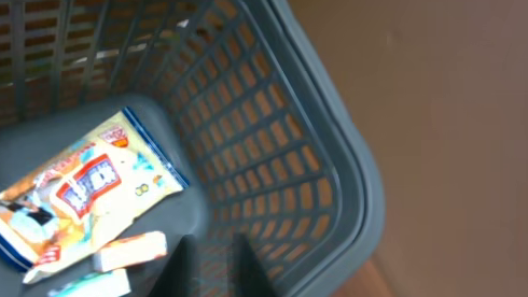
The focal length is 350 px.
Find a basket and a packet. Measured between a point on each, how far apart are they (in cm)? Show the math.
Basket: pixel (31, 37), depth ~ 28.5 cm
Packet: pixel (67, 209), depth ~ 37.8 cm
Difference in the image plane ~ 16.3 cm
Depth difference = 37.8 - 28.5 = 9.3 cm
Distance = sqrt(difference in the image plane**2 + depth difference**2) = sqrt(16.3**2 + 9.3**2) = 18.8 cm
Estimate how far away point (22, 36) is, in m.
0.278
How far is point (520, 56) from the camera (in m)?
0.395
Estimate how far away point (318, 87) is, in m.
0.314
